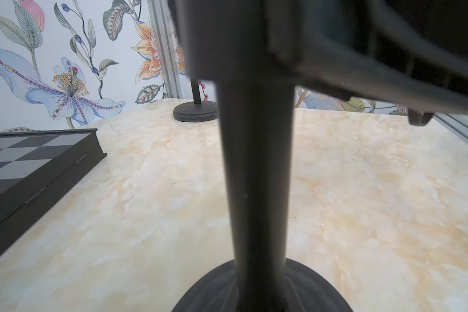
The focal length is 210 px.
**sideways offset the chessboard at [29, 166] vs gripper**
231 mm left

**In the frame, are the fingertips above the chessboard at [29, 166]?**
no

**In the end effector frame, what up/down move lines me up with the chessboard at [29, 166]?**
4 mm up

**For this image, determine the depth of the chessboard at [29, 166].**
202 mm

